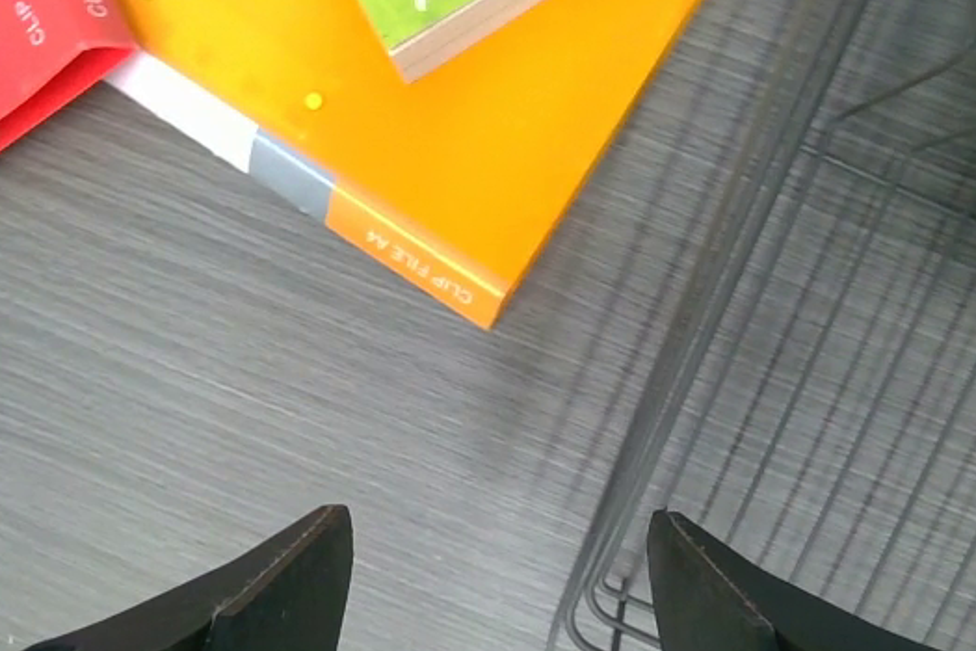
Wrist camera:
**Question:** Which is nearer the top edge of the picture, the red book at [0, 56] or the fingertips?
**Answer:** the red book at [0, 56]

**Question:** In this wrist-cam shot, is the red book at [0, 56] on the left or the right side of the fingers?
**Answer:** left

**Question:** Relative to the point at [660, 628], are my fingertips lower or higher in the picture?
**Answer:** higher

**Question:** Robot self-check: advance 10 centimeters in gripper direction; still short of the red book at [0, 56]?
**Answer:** yes

